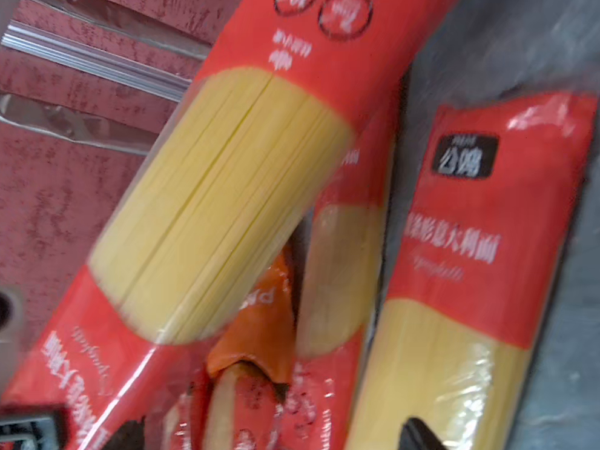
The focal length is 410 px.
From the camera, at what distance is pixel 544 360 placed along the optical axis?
0.621 feet

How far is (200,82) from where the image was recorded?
17.2cm

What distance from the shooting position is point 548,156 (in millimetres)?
182

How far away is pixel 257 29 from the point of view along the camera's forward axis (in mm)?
163

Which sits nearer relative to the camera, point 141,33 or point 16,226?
point 141,33

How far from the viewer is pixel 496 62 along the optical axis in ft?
0.797

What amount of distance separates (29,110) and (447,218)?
15.46 inches

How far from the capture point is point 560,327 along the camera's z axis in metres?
0.186

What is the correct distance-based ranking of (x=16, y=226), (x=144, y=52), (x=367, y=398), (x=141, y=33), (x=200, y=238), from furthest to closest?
(x=144, y=52)
(x=16, y=226)
(x=141, y=33)
(x=367, y=398)
(x=200, y=238)

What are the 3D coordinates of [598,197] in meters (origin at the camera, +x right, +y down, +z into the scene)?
(0.123, -0.011, 0.182)

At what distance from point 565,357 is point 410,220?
9.3cm

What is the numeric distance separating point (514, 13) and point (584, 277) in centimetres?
14.3

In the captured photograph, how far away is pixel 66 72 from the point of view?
0.734 metres

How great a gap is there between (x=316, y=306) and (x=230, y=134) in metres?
0.184

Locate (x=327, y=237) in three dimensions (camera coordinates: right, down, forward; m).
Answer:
(0.020, 0.008, 0.317)

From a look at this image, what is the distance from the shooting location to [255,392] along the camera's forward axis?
0.359 meters

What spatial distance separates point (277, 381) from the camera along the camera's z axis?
1.196 feet

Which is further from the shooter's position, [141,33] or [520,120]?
[141,33]

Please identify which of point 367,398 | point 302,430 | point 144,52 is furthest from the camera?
point 144,52

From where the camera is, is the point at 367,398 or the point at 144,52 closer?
the point at 367,398

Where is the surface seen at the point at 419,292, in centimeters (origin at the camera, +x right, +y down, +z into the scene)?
(6.2, 3.3, 22.4)

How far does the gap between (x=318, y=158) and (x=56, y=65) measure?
780 millimetres

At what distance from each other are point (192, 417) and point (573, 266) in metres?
0.400
